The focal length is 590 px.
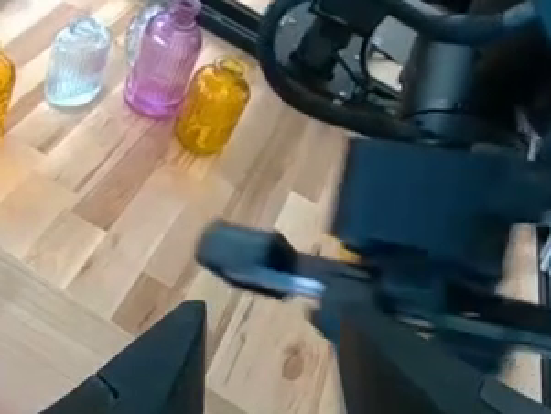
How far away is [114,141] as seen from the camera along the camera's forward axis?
592mm

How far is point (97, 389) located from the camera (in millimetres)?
67

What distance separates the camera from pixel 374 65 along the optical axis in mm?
900

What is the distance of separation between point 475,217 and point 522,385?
1.647 feet

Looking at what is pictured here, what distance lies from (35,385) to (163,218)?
29.9cm

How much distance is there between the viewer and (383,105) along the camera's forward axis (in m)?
0.815

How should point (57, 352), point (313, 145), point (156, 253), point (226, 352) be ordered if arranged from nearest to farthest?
point (57, 352) < point (226, 352) < point (156, 253) < point (313, 145)

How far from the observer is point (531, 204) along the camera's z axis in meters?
0.174

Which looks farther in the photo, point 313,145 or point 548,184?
point 313,145

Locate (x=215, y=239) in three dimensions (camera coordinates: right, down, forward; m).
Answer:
(-0.026, 0.013, 0.246)

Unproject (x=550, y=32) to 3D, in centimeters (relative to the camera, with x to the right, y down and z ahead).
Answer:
(8.2, -5.3, 18.7)

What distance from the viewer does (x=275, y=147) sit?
0.693 meters

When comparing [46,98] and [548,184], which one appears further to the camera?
[46,98]

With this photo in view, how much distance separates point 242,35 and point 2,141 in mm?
377

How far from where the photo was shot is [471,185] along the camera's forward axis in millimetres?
175

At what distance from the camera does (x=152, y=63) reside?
0.600 metres

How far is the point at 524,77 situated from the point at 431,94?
0.036 metres

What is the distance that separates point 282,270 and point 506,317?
87 millimetres

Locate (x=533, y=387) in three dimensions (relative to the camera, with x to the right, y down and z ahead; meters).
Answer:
(0.258, 0.182, 0.611)

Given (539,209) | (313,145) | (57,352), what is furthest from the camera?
(313,145)

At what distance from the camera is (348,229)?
0.184 metres

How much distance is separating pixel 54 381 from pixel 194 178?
356 mm

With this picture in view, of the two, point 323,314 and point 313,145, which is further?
point 313,145
